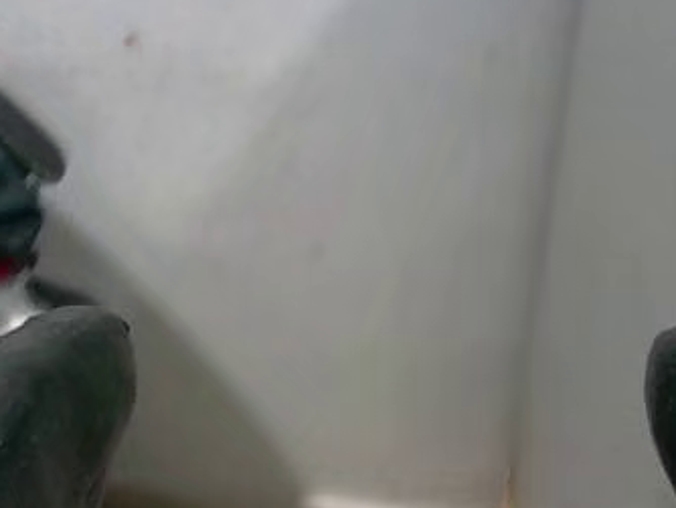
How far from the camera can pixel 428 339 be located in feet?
2.912

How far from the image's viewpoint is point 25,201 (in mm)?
686

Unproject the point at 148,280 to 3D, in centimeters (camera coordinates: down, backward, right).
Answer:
(3.0, -90.8, -20.9)

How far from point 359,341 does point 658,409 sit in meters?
0.807

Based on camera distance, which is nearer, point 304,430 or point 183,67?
point 183,67

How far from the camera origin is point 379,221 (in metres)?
0.836

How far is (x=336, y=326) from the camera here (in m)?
0.897

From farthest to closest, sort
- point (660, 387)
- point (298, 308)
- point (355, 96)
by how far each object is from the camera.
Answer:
point (298, 308)
point (355, 96)
point (660, 387)

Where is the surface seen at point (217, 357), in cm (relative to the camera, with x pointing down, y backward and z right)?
(11.9, -93.9, -13.9)

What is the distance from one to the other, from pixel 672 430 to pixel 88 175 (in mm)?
826

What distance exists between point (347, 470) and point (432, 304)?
0.841 ft

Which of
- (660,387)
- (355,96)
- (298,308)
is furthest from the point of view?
(298,308)

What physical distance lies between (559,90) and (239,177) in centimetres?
31.8

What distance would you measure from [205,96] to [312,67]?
110mm

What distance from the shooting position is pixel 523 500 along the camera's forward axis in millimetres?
814

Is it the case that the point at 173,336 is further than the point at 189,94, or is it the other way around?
the point at 173,336

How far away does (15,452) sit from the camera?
66 mm

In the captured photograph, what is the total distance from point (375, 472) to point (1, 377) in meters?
0.947

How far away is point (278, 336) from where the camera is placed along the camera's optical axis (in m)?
0.915

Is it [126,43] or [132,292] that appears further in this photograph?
[132,292]

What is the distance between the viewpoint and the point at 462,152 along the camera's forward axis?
0.785 meters

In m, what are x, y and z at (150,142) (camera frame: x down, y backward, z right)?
(-0.110, -0.830, -0.187)

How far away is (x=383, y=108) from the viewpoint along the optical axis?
2.544ft
